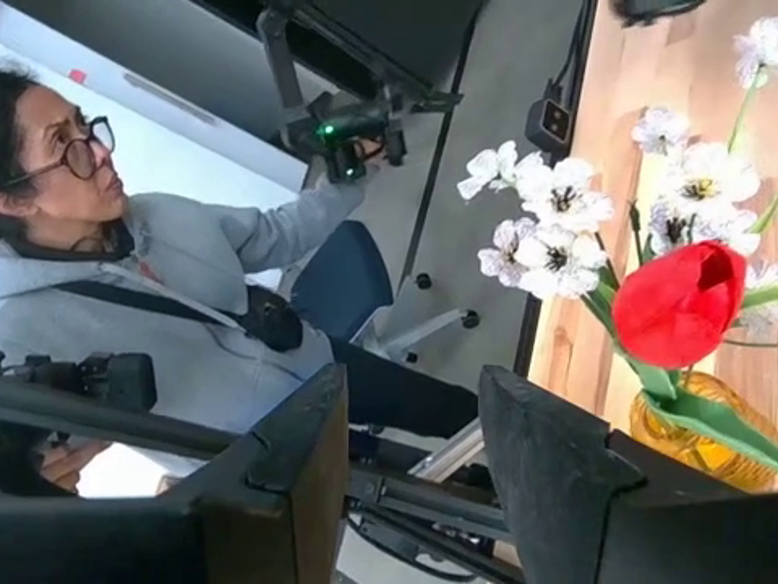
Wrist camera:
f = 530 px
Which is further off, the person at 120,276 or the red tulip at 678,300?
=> The person is more distant.
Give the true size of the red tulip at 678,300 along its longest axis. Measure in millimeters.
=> I'd put the red tulip at 678,300 at 40 mm.
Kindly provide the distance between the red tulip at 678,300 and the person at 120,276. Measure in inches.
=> 22.7 in
